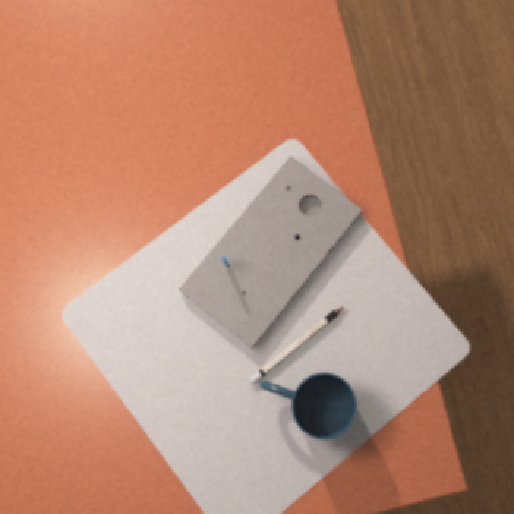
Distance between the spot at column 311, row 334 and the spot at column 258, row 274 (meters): 0.096 m
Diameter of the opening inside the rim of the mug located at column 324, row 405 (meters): 0.068 m
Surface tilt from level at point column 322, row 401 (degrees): 0 deg
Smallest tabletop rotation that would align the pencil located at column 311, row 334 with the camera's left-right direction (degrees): 38 deg
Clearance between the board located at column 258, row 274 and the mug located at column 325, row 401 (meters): 0.045 m
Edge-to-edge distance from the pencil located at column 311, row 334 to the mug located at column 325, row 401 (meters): 0.019 m
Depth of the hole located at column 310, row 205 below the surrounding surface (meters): 0.011 m
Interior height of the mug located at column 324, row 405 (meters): 0.063 m
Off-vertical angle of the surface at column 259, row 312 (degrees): 90 deg
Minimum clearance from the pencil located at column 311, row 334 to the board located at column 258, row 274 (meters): 0.025 m
